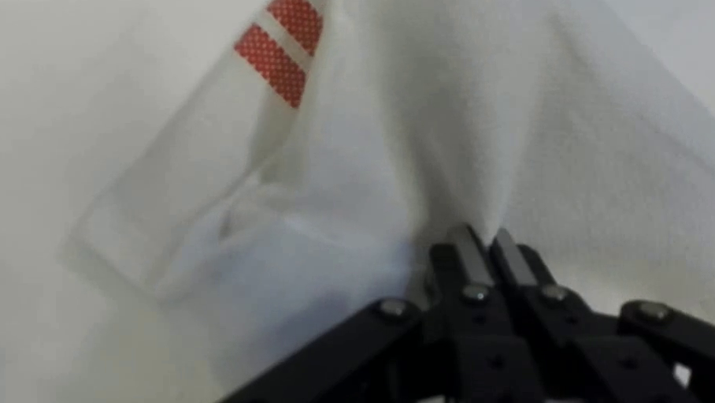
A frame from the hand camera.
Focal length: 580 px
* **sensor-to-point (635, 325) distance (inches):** 4.6
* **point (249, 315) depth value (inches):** 6.9
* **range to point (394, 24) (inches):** 6.3
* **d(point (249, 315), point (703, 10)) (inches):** 6.6
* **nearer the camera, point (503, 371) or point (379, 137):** point (503, 371)
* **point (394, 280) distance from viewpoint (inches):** 6.8
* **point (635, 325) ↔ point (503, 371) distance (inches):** 1.5
